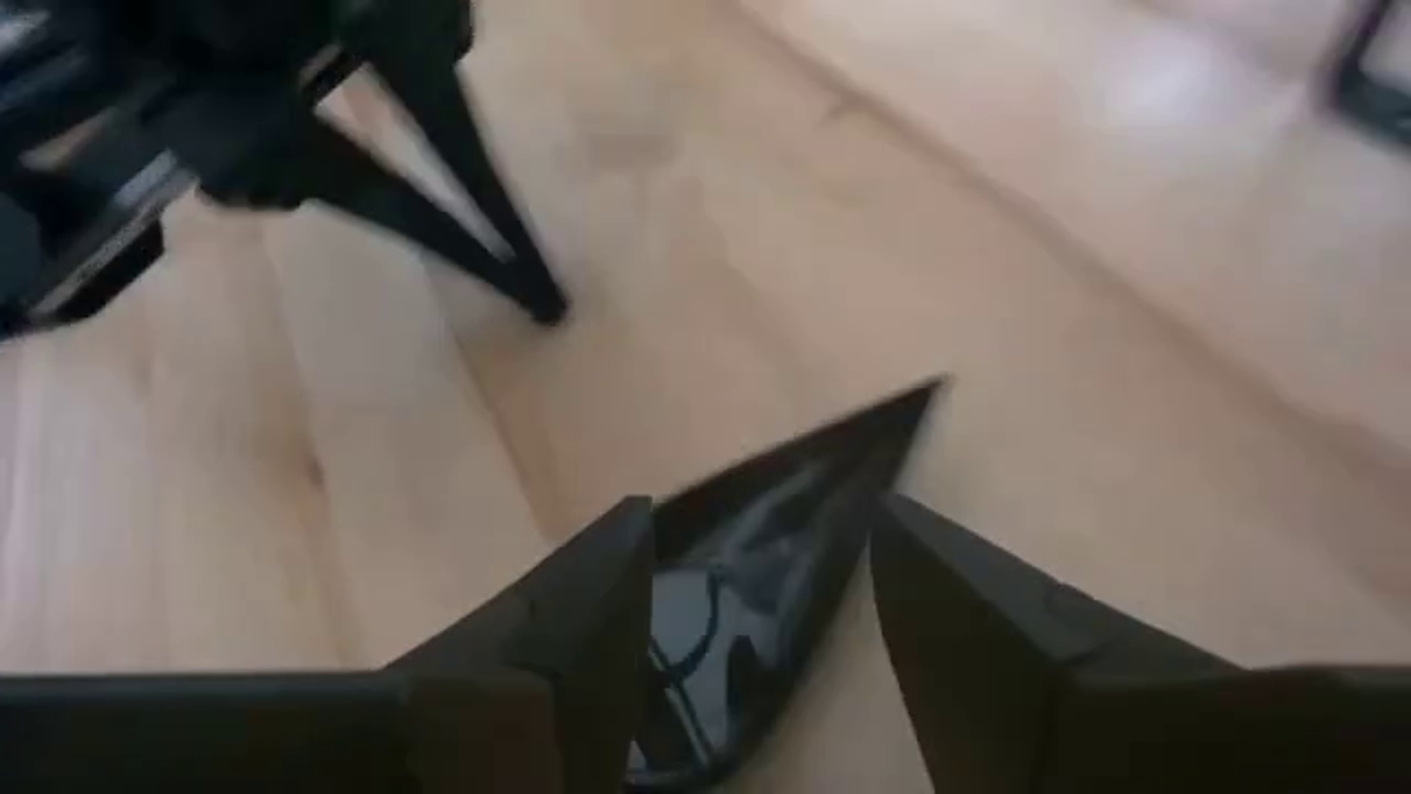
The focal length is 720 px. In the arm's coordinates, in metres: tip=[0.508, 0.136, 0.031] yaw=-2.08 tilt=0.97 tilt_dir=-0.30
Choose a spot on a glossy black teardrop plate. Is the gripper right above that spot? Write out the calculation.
Glossy black teardrop plate: at (777, 530)
Where the gripper would land: (802, 586)
Gap right in the image ≈ -0.004 m
Gap up in the image ≈ 0.011 m
Image right, in the arm's axes = (cos(yaw), sin(yaw)) = (cos(-2.08), sin(-2.08)) = (-0.487, -0.873)
Image up, in the arm's axes = (-sin(yaw), cos(yaw)) = (0.873, -0.487)
Move = gap right × image right + gap up × image up = -0.004 × (-0.487, -0.873) + 0.011 × (0.873, -0.487) = (0.012, -0.002) m
Goal = tip + move = (0.508, 0.136) + (0.012, -0.002) = (0.520, 0.134) m
Distance to move = √(0.012² + (-0.002)²) = 0.012 m
Lined up (within 0.02 m)? 0.012 < 0.02, so yes
